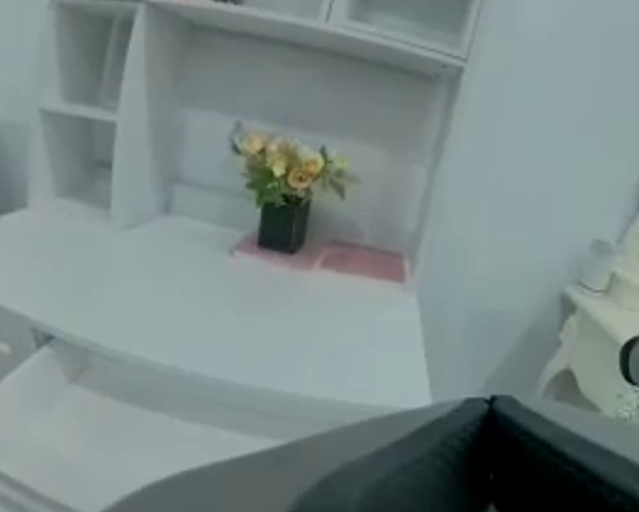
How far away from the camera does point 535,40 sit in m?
0.79

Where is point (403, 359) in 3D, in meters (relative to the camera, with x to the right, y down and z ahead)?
(0.129, 0.173, 0.598)

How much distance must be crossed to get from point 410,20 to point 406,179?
1.410 feet

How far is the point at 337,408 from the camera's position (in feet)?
1.68

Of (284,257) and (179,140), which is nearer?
(284,257)

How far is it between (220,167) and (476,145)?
71.5cm

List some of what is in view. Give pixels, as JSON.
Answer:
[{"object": "drawer", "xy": [79, 430]}]

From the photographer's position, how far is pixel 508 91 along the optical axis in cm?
85.2

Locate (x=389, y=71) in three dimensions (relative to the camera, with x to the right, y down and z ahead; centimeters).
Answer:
(15.2, -48.1, 90.1)

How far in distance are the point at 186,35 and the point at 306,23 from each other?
1.406 feet

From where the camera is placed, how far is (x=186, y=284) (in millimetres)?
758

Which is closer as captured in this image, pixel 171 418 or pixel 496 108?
pixel 171 418

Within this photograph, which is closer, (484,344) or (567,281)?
(567,281)

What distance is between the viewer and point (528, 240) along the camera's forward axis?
0.97 metres

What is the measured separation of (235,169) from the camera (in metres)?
1.07

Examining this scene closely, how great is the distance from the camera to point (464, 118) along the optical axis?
90.3cm

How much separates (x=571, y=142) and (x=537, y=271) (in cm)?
42.4

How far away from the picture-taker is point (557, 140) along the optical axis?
0.86 metres
